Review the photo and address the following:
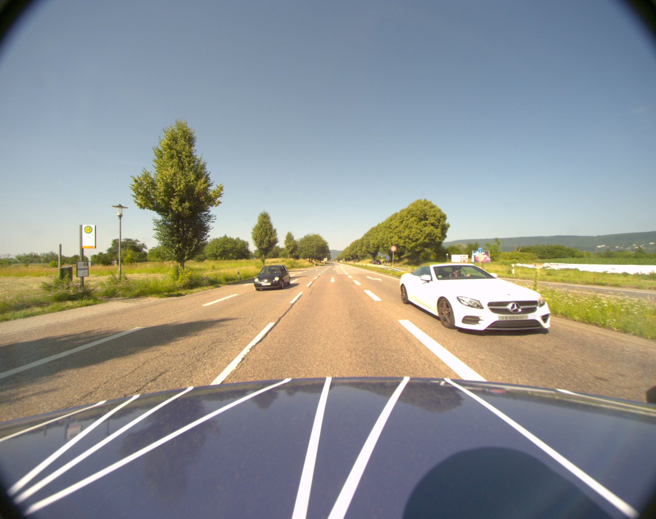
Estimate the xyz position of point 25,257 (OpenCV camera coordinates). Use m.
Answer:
(-92.25, -1.28, 69.86)

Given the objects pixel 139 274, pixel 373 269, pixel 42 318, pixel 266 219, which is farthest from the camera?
pixel 266 219

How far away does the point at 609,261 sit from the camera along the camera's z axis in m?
44.0

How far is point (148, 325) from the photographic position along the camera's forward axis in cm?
672

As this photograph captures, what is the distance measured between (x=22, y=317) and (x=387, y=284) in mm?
15376

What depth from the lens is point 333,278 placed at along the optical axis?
69.7 feet

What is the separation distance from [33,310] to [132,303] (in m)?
2.79

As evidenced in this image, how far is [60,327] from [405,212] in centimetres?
5790

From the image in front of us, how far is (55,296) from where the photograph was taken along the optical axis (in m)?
8.96

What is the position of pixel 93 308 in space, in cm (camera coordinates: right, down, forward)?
(-962, 190, 939)

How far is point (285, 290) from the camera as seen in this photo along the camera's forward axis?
13775 millimetres

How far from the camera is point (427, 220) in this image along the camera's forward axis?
54456mm

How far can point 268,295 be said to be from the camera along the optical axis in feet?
39.0

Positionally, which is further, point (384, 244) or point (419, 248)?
point (384, 244)

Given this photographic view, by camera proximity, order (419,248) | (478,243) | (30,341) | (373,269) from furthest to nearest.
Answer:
(478,243), (419,248), (373,269), (30,341)

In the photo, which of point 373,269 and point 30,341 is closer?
point 30,341

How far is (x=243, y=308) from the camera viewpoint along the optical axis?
8.66 meters

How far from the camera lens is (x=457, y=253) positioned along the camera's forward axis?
65.6 meters

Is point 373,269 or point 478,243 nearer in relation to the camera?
point 373,269

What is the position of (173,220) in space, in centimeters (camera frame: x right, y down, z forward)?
(-1028, -276, 1518)

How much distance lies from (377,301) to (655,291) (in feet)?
53.6

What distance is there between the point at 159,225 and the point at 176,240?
142 centimetres

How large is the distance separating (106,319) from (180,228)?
9.39m
